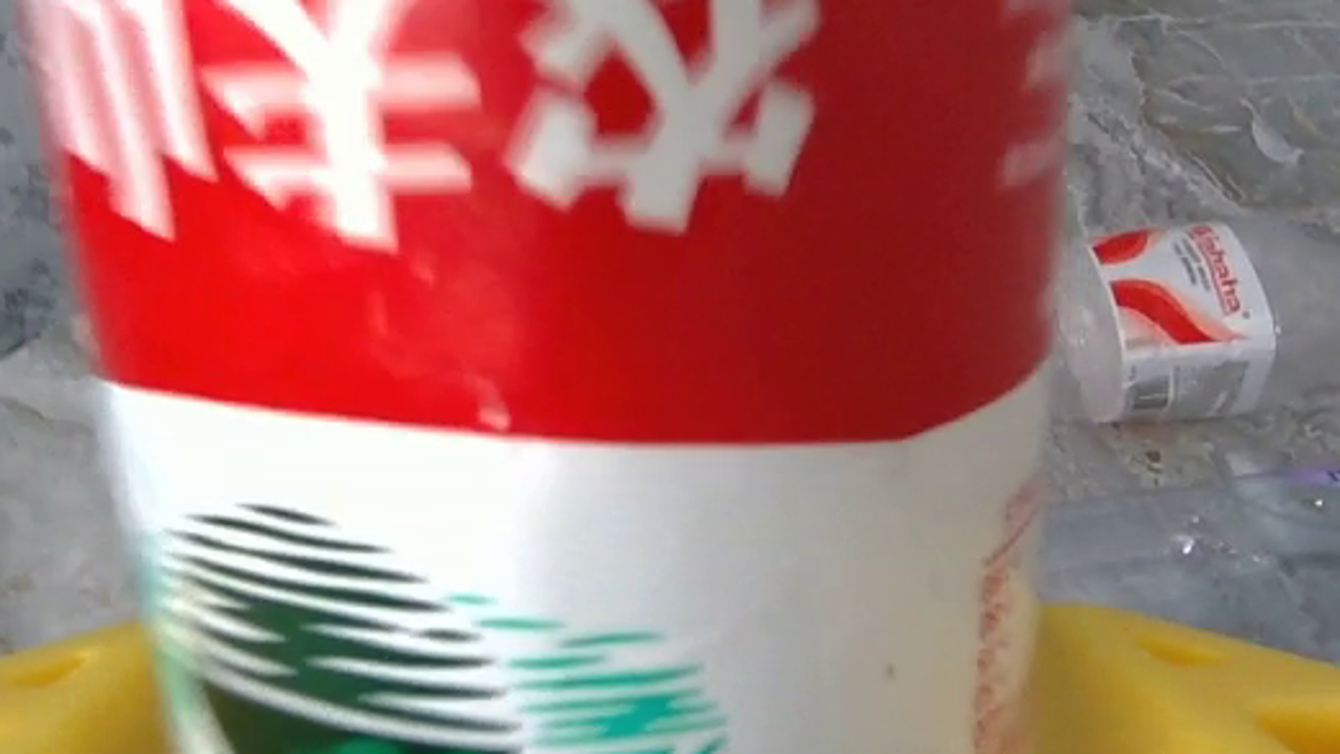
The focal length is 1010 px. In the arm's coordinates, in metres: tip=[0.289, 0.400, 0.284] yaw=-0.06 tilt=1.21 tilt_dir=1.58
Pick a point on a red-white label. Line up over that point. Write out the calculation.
Red-white label: at (1174, 322)
Spot straight below the gripper: (608, 659)
Gap right in the picture ≈ 0.154 m
Gap up in the picture ≈ 0.178 m
Picture right, in the arm's axes = (cos(yaw), sin(yaw)) = (cos(-0.06), sin(-0.06)) = (0.998, -0.060)
Picture up, in the arm's axes = (-sin(yaw), cos(yaw)) = (0.060, 0.998)
Move = gap right * picture right + gap up * picture up = 0.154 * (0.998, -0.060) + 0.178 * (0.060, 0.998) = (0.164, 0.168) m
Goal = tip + move = (0.289, 0.400) + (0.164, 0.168) = (0.453, 0.568) m
Distance to move = sqrt(0.164^2 + 0.168^2) = 0.235 m
Lined up to begin with (within 0.02 m)? 0.235 >= 0.02, so no
